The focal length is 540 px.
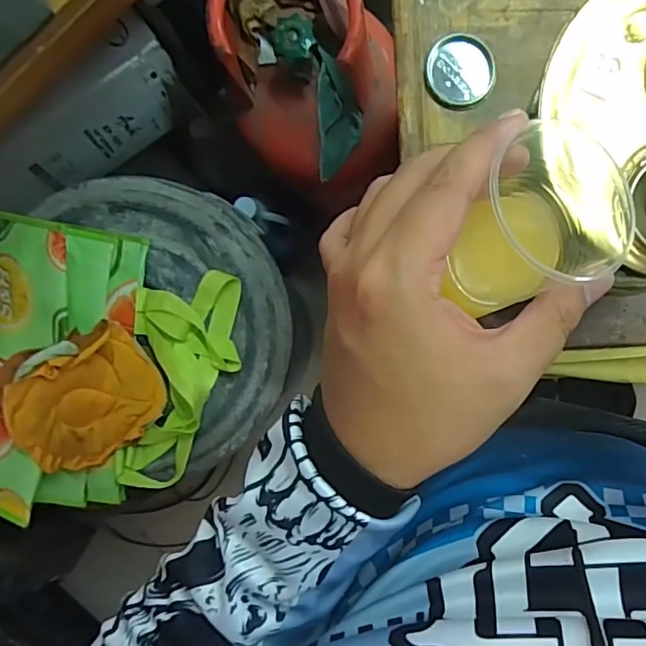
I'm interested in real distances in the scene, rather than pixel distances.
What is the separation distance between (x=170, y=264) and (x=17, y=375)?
0.229 m

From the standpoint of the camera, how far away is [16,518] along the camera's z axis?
0.762 meters

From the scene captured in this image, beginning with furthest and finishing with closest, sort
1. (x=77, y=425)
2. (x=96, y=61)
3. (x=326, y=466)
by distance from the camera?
1. (x=96, y=61)
2. (x=77, y=425)
3. (x=326, y=466)

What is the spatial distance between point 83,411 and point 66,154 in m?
0.442

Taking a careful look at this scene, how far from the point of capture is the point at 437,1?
0.474 metres

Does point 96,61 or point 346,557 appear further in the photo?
point 96,61

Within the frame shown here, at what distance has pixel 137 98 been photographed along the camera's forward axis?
986 mm

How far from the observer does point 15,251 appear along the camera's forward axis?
2.559 feet

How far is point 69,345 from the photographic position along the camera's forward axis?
2.387 feet

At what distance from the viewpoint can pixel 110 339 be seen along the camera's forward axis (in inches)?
30.62

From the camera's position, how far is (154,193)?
85.4 centimetres

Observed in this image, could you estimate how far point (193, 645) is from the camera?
0.772ft

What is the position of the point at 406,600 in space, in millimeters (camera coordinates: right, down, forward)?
(39, 124, 226)

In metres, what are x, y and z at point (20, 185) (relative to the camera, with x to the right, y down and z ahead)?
(-0.437, -0.200, 0.970)

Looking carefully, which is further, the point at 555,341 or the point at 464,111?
the point at 464,111

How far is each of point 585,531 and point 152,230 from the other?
0.742 m

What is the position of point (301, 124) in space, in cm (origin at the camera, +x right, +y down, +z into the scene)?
(-1.5, -29.7, 88.3)

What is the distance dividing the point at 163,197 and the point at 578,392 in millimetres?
932

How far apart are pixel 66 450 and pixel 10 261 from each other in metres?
0.248

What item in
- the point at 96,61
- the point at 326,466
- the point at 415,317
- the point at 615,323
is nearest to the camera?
the point at 415,317

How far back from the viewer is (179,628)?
9.34 inches

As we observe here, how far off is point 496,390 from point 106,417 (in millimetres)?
708

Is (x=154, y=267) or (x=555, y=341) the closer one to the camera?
(x=555, y=341)
